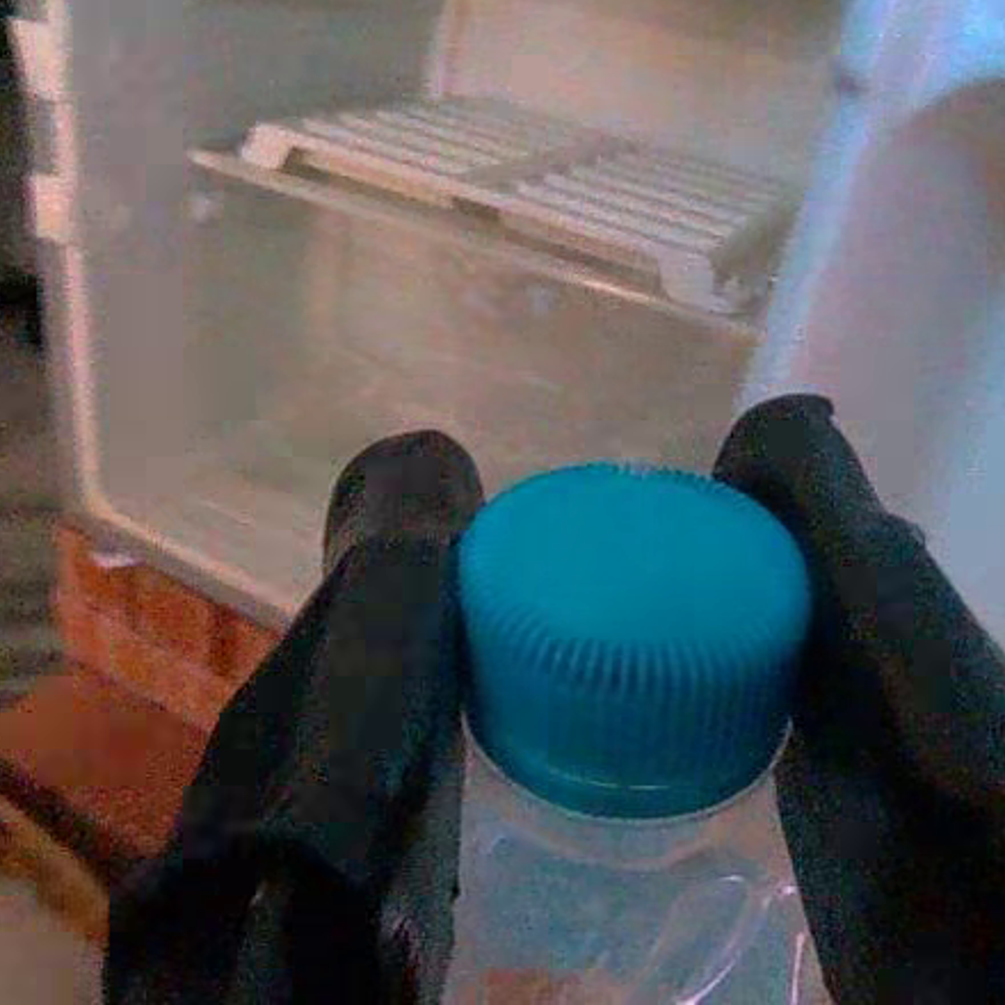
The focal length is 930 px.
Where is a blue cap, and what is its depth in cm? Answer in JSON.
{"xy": [636, 599], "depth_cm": 7.0}
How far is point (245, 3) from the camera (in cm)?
52.6
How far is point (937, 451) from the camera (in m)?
0.24
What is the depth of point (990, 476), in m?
0.24
